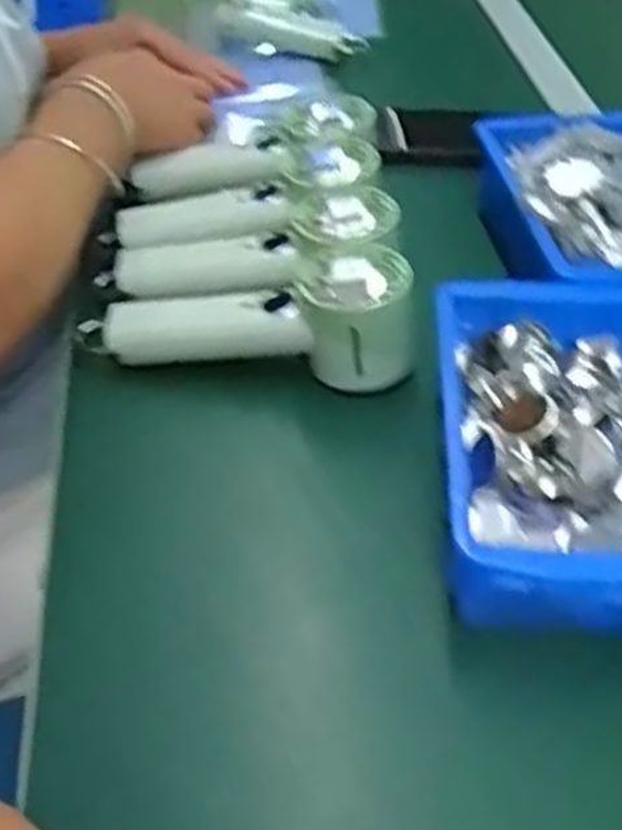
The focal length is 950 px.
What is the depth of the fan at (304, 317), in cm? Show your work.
Opposite edges: (82, 339), (412, 272)
Physical span ≈ 19.5 cm
Apparent span = √((412 - 82)² + (339 - 272)²) = 337 px
Depth = focal length × physical span / apparent span = 950 × 19.5 / 337 = 55.0 cm
